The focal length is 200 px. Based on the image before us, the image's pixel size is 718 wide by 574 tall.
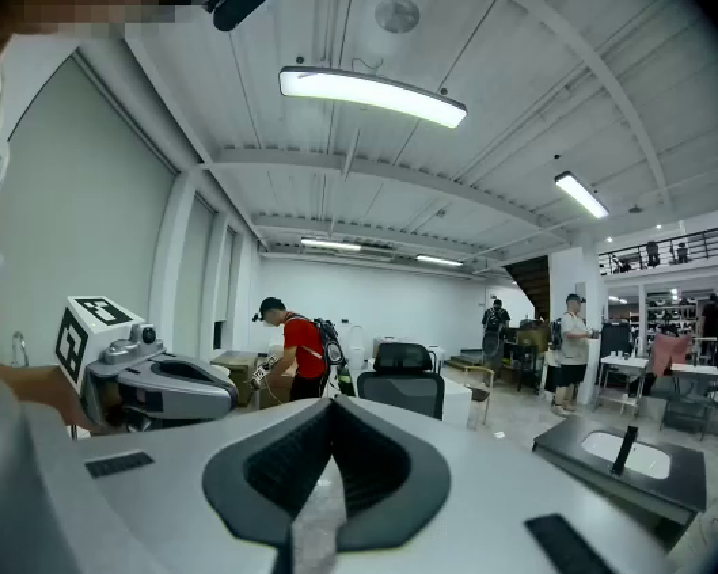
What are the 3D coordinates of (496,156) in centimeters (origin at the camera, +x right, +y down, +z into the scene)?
(142.5, -134.1, 174.4)

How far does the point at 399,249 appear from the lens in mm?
4557

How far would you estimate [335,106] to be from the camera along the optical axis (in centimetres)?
138.7

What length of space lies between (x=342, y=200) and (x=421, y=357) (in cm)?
256.8

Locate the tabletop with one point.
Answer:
(595,476)

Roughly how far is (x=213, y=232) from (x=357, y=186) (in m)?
2.16

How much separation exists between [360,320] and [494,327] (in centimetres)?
281.1

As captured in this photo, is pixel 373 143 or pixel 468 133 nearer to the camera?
pixel 468 133

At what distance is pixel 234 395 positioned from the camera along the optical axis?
14.2cm

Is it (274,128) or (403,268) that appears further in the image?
(403,268)

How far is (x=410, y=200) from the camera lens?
2.85 metres

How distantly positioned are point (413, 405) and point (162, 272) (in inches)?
92.21

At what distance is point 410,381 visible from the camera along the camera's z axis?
44.63 inches

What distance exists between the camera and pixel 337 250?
4452mm

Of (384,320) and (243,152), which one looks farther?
(384,320)

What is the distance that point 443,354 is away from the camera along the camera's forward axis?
16.112ft

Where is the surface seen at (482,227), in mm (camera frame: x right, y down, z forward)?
(2222, -1079, 3396)

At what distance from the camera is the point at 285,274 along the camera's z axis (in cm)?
449.6
